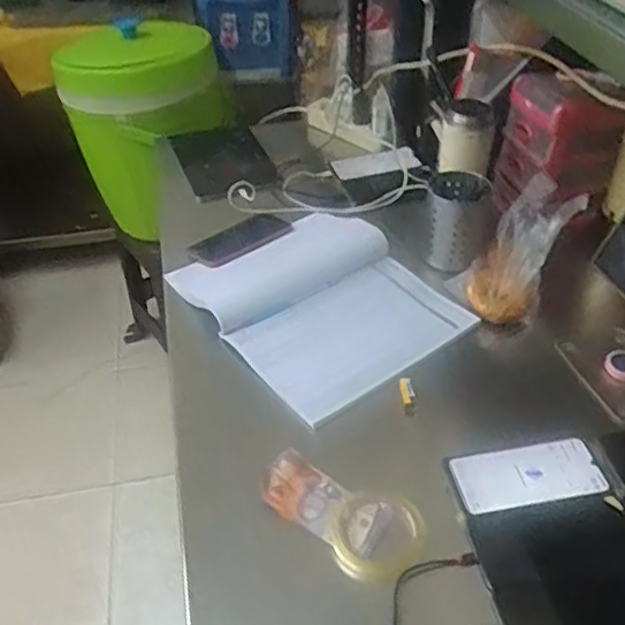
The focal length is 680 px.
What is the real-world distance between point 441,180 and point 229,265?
13.54 inches

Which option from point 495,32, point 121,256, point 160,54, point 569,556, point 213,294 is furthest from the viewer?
point 121,256

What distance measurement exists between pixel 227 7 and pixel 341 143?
0.962 m

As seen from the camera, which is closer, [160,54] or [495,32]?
[495,32]

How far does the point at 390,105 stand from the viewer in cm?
129.4

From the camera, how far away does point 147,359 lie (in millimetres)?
1935

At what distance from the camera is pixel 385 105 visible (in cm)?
129.6

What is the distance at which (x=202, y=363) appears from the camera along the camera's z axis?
96.8 centimetres

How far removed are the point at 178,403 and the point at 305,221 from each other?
13.90 inches

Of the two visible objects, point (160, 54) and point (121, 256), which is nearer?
point (160, 54)

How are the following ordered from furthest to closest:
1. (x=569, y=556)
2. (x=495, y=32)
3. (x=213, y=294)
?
(x=495, y=32), (x=213, y=294), (x=569, y=556)

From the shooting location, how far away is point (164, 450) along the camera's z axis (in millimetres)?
1714

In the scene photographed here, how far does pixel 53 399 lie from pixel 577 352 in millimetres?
1414

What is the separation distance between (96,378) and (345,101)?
3.527 ft

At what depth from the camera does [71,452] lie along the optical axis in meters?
1.696

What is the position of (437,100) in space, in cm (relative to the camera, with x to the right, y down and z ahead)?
(22.3, -37.6, 121.0)

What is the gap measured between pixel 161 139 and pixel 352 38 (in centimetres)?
60.5

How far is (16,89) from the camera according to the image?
153.6 cm

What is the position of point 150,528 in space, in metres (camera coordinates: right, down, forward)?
(-0.370, 0.494, 1.563)

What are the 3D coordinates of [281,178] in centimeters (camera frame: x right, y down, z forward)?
(-5.5, -23.6, 120.6)

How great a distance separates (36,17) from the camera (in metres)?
1.484

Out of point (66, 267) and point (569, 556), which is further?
point (66, 267)

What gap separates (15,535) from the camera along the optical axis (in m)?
1.526
